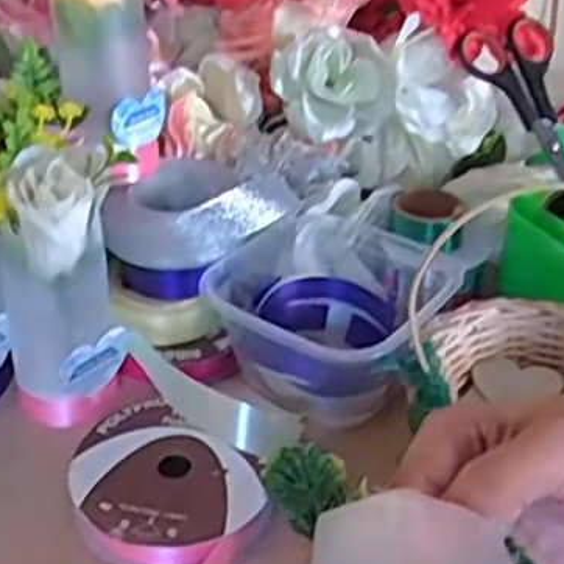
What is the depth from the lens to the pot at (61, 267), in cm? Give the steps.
Edge pixels: (50, 145), (70, 427)
Real size parallel to the image plane ≈ 14.5 cm
Size in pixels = sqrt((70 - 50)^2 + (427 - 145)^2) = 283 px
Focal length ≈ 910 px
Depth = focal length * real size / size in pixels = 910 * 14.5 / 283 = 46.6 cm
